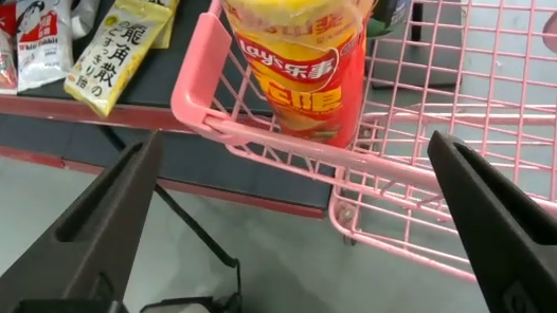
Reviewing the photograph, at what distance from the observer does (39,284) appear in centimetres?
6.3

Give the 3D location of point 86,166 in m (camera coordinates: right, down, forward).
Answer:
(-0.603, 0.032, 1.072)

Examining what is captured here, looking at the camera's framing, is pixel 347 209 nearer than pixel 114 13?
No

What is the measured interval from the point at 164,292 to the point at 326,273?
0.472m

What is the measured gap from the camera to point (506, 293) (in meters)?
0.082

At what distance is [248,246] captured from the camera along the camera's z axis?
929 millimetres

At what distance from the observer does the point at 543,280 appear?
7.0 cm

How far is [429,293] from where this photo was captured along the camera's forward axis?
0.777 metres

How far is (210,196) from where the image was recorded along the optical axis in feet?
3.049

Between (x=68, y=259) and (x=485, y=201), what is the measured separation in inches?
3.82

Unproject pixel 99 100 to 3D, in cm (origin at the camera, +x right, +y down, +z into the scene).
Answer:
(-26.8, -8.3, 50.9)

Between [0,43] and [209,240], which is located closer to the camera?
[0,43]

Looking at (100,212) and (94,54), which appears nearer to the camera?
(100,212)

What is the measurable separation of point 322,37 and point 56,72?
0.602 m

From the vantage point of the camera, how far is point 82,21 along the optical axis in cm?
57.7

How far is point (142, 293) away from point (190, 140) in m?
0.472

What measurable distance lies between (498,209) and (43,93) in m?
0.697

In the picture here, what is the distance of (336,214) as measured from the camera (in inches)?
30.49

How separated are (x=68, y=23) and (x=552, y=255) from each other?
0.692 m

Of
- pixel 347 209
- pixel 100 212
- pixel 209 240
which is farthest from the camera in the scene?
pixel 209 240

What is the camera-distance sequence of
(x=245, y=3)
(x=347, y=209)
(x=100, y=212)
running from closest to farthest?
(x=100, y=212) < (x=245, y=3) < (x=347, y=209)

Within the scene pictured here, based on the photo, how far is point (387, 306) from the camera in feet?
2.603

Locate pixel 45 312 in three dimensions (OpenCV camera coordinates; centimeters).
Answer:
(-4.1, 2.8, 6.0)
